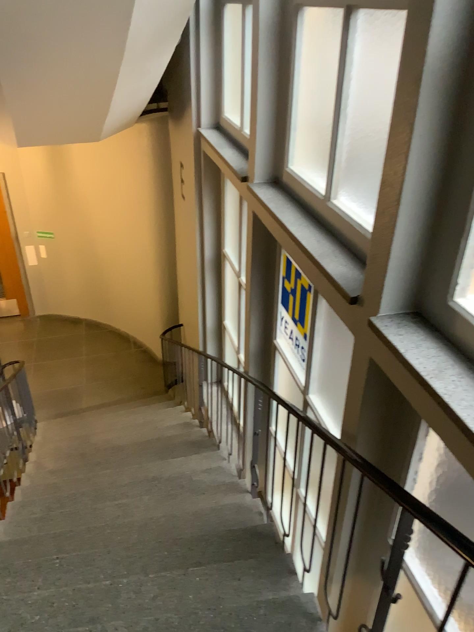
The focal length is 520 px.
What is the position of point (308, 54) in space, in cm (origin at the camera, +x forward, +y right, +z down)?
(276, 38, -134)

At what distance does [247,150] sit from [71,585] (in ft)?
9.51

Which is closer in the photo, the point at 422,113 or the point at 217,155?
the point at 422,113

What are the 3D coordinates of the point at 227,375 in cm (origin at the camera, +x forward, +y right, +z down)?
(429, -7, 54)

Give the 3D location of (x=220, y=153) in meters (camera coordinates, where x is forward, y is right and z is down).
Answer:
(4.17, -0.13, -1.24)

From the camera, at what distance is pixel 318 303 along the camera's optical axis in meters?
2.94

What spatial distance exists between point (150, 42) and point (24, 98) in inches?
43.0

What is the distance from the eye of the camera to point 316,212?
8.98 feet

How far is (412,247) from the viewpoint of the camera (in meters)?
1.78

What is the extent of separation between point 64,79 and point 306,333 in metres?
2.31

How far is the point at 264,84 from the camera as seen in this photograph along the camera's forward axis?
2.99m

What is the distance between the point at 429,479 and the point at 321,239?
1165 mm

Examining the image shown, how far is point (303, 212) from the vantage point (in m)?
2.80

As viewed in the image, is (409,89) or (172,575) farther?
(172,575)

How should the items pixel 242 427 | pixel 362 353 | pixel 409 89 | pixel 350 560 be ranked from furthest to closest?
pixel 242 427 > pixel 350 560 > pixel 362 353 > pixel 409 89

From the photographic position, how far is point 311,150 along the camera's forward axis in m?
2.84

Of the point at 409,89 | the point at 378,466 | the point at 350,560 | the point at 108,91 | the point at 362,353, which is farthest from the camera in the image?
the point at 108,91

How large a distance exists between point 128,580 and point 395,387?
1.59 metres

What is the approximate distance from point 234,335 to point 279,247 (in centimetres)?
99

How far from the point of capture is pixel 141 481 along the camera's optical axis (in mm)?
3805

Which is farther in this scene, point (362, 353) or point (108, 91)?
point (108, 91)

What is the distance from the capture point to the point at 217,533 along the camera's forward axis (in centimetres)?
290

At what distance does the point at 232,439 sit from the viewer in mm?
4355
